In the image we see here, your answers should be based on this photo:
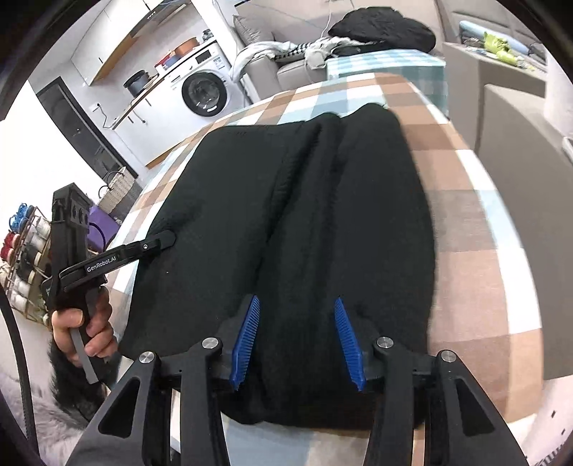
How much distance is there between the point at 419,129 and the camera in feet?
0.701

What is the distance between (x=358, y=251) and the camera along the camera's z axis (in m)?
0.136

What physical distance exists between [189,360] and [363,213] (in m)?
0.136

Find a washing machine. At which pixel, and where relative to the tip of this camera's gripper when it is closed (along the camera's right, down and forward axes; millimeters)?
[204,91], offset (-900, -1580, 1534)

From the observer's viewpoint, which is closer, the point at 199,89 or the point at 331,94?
the point at 331,94

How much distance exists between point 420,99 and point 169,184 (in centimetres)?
53.6

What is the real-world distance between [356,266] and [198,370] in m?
0.105

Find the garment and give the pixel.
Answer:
(304, 215)

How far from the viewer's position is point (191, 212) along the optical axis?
0.726 feet

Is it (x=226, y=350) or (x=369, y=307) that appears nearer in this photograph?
(x=226, y=350)

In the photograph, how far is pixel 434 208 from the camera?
150 millimetres

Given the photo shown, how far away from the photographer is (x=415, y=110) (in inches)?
9.47

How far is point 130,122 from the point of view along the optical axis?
6.181 ft

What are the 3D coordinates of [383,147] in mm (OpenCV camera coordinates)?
(82, -89, 174)

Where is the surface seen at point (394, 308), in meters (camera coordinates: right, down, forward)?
(0.056, 0.035, 0.109)

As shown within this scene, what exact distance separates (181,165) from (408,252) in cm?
53.5

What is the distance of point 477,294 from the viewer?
101 mm

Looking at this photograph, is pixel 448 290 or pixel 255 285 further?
pixel 255 285

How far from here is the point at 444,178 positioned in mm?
161
